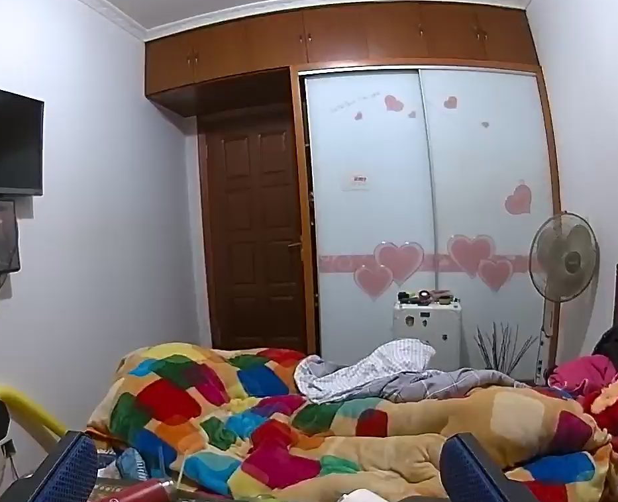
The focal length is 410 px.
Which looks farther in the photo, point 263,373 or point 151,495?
point 263,373

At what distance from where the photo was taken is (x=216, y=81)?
2.442 m

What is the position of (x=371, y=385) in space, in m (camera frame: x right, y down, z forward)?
(0.174, 0.357, 1.062)

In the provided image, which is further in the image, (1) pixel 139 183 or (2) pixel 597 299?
(1) pixel 139 183

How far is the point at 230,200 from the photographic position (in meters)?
3.067

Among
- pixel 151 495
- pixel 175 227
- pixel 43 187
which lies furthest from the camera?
pixel 175 227

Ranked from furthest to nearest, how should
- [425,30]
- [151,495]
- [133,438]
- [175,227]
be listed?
[175,227] > [425,30] > [133,438] > [151,495]

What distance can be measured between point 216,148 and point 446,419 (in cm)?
274.5

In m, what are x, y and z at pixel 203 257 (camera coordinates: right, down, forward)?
(-0.811, 0.039, 3.110)

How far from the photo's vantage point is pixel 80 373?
1691 mm

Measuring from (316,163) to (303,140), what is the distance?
6.16 inches

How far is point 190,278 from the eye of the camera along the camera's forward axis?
3.051 m

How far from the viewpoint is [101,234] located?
198.2 centimetres

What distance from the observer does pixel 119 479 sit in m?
0.741

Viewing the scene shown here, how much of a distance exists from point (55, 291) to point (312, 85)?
181.9 centimetres

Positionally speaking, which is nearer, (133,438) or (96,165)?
(133,438)

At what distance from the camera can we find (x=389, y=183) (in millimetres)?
2303

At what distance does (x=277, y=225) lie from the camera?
3006 millimetres

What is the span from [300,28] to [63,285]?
1.986 m

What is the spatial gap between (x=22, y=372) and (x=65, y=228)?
2.327 feet

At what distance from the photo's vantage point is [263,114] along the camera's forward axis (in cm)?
300.6

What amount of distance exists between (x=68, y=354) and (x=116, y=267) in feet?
2.023

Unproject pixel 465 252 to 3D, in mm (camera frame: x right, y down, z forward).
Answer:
(893, -16, 2221)
